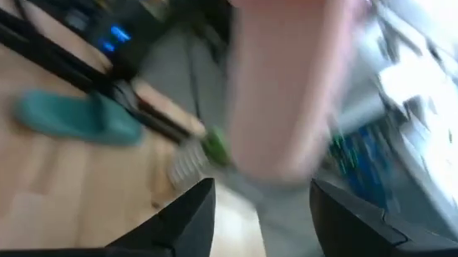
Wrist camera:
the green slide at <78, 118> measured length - 247 mm.
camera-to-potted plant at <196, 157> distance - 657 mm.
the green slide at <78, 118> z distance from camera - 527 mm.
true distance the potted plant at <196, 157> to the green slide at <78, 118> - 259 mm.
